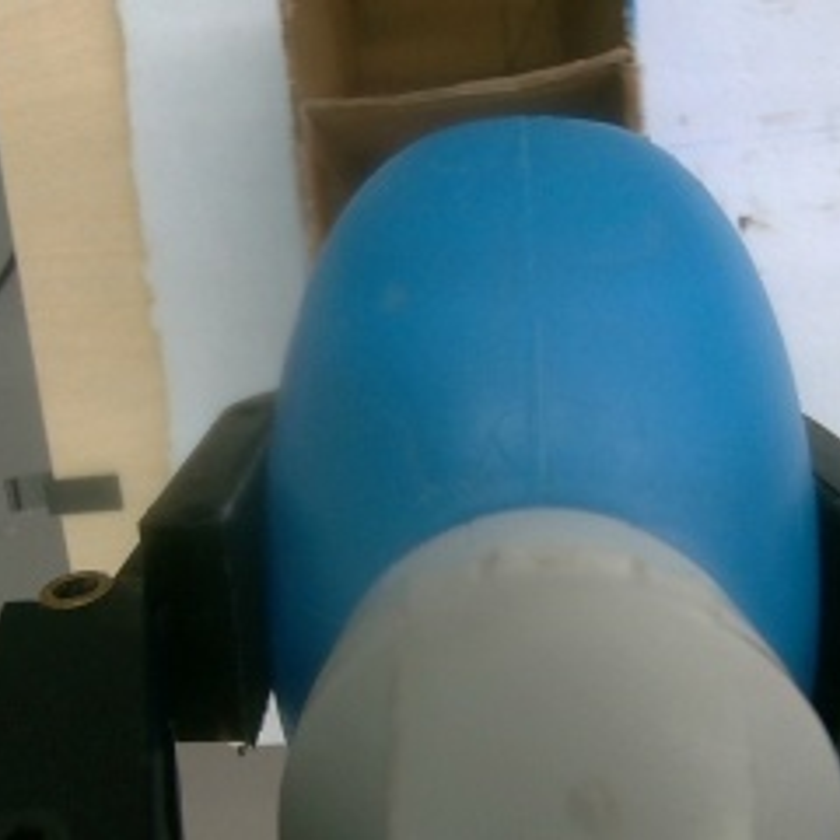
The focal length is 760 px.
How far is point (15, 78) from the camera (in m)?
0.41
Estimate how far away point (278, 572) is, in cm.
8.1
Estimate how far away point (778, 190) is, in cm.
37.0
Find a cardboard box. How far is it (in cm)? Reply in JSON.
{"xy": [404, 64], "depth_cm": 37.0}
